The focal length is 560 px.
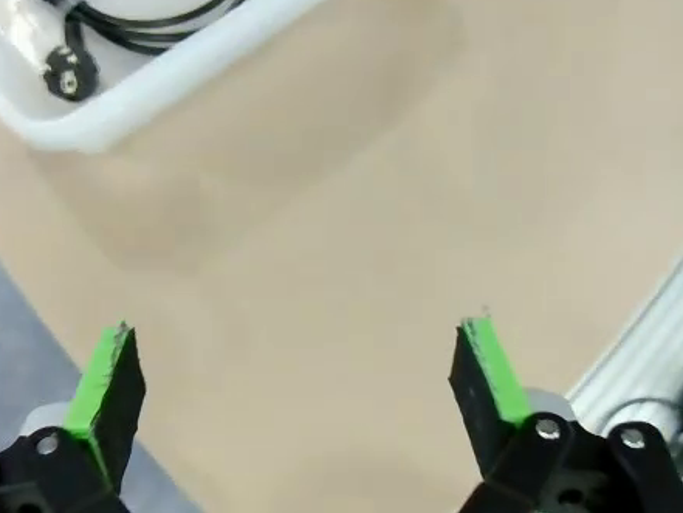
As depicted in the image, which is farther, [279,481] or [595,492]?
[279,481]

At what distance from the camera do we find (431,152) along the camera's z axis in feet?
1.391

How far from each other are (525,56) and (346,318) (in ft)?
0.899

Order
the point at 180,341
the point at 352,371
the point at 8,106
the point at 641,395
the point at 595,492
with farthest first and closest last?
the point at 641,395 > the point at 352,371 > the point at 180,341 > the point at 8,106 > the point at 595,492

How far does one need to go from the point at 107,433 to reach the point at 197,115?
0.313 metres

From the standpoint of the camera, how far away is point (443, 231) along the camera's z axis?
1.385 ft

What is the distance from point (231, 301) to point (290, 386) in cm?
7.3

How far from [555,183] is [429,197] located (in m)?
0.119

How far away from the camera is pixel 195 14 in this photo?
0.360 m

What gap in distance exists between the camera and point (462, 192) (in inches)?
16.86

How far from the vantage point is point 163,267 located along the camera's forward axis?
37.2 centimetres

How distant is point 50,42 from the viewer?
349 millimetres

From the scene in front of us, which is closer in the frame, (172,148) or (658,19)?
(172,148)

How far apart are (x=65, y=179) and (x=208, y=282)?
4.95 inches

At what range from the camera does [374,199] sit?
16.17 inches

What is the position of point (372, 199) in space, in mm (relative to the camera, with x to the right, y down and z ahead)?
(23, -42, 410)

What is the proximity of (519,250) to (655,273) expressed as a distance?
0.519 ft

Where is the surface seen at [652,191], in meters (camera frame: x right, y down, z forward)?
(0.298, -0.059, 0.478)

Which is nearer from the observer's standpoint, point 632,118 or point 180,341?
point 180,341

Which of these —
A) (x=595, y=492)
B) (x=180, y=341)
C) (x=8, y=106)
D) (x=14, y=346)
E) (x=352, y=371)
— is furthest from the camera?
(x=14, y=346)

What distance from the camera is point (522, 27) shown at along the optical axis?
45.5 centimetres

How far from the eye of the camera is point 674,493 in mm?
84

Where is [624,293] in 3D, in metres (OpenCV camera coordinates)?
(0.255, 0.035, 0.462)
